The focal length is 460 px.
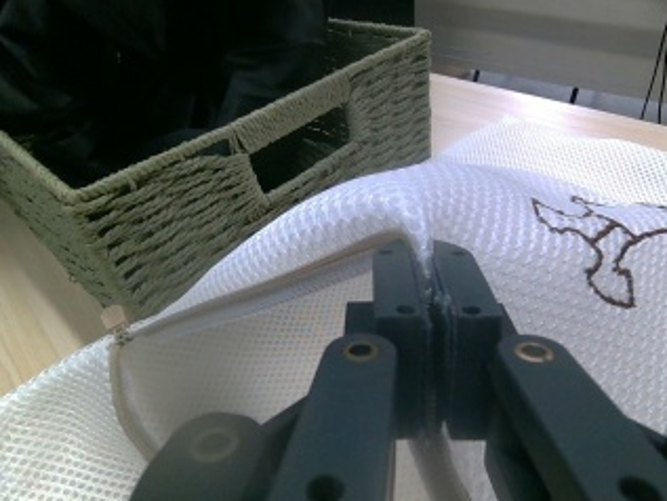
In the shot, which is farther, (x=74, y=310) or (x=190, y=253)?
(x=74, y=310)

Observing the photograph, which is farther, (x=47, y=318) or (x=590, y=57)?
(x=590, y=57)

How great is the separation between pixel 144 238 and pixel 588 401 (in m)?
0.225

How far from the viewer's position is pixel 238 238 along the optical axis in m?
0.278

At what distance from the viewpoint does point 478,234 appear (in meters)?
0.160

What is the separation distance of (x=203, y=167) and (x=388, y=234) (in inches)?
5.61

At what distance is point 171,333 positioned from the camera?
0.166 meters

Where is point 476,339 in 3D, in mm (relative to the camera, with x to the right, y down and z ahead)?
(24, 15, 76)

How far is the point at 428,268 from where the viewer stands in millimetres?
105

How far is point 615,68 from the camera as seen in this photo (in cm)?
123.7

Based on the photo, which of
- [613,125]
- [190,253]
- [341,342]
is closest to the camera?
[341,342]

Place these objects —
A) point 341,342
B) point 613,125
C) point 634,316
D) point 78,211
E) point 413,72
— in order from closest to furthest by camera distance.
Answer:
point 341,342, point 634,316, point 78,211, point 413,72, point 613,125

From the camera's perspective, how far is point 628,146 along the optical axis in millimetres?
345

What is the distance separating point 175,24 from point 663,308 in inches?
13.61

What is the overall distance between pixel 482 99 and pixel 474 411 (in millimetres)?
470

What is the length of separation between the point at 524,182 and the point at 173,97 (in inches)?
11.09

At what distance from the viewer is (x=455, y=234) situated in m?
0.160

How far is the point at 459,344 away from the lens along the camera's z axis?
76 millimetres

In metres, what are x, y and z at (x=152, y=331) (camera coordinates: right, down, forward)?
(-0.063, 0.029, 0.168)

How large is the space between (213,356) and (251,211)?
12.7 centimetres

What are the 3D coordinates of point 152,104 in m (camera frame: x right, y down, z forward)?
(-0.137, -0.112, 0.364)

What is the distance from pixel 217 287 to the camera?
0.534 feet
